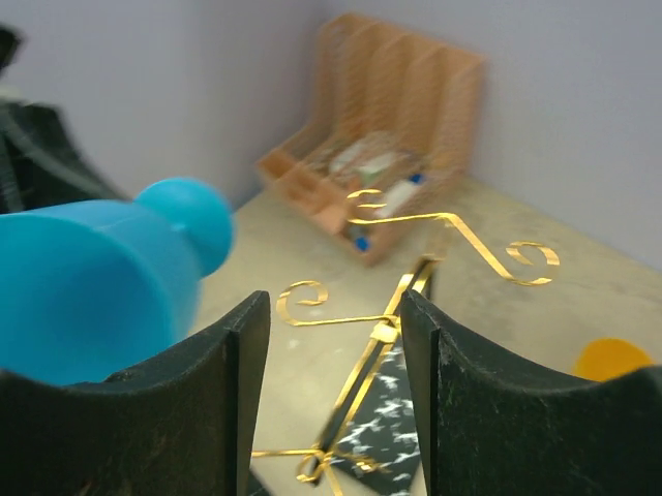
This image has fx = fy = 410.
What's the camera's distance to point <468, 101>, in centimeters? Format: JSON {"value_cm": 73.3}
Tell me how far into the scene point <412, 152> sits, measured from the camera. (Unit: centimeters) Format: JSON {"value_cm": 86.8}
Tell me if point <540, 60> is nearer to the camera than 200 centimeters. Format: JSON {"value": true}
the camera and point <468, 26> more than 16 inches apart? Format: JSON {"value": true}
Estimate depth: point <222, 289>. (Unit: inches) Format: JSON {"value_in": 32.3}
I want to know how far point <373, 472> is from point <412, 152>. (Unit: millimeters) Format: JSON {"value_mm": 614}
